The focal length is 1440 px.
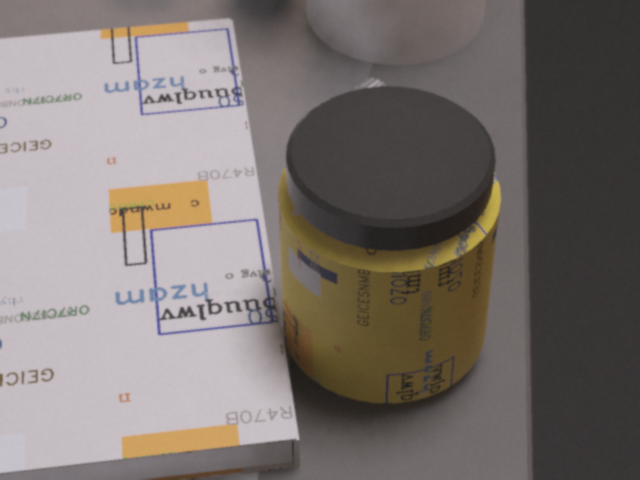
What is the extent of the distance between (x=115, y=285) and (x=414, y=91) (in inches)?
5.54

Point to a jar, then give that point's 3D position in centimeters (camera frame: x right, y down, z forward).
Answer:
(387, 242), at (2.2, 0.1, 47.7)

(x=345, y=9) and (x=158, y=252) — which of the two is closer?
(x=158, y=252)

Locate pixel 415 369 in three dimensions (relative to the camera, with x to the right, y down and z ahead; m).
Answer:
(0.035, 0.047, 0.521)

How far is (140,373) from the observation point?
0.529 meters

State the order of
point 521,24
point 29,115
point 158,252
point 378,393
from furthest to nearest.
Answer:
1. point 521,24
2. point 29,115
3. point 158,252
4. point 378,393

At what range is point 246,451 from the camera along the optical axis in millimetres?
513

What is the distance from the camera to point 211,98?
0.640 metres

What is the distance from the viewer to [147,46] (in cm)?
66.6

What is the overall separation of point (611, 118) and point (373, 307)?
50.93 inches

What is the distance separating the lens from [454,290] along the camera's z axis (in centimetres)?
49.9

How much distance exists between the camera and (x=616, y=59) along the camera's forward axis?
1814 millimetres

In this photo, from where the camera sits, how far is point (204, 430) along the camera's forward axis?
511 mm

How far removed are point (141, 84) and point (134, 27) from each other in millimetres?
43

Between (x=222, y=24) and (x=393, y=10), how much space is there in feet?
0.268

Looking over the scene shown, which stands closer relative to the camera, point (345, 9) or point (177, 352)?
point (177, 352)

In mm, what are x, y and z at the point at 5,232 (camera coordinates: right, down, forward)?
(-127, -3, 581)

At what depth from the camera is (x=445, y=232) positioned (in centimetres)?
48.0
